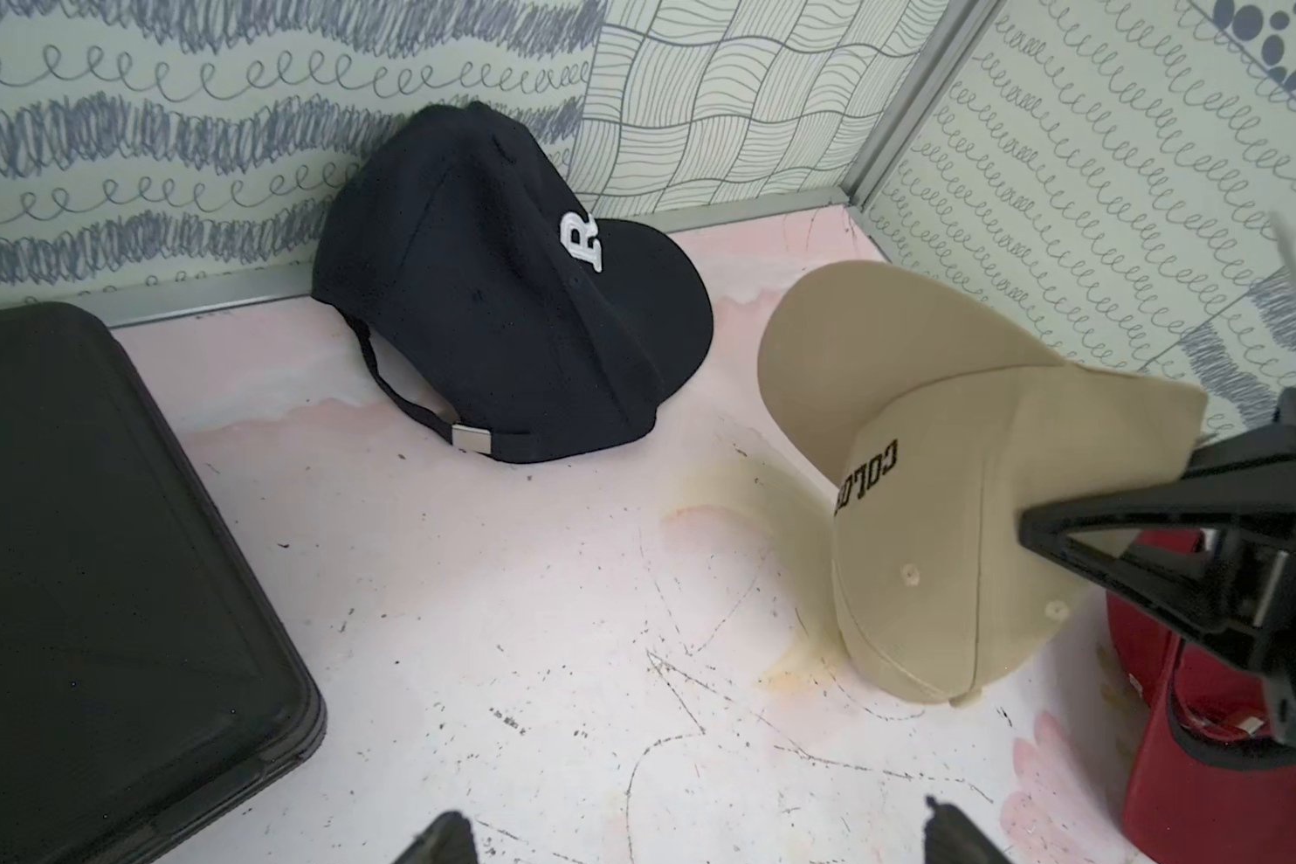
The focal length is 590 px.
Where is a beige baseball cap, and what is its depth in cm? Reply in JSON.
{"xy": [943, 508], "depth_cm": 25.0}
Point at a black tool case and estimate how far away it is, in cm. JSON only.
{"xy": [54, 562], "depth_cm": 18.8}
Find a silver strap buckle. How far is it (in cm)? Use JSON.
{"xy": [469, 438], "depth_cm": 31.8}
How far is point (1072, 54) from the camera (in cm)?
51.9
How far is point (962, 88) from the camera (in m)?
0.593
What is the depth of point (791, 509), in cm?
40.9
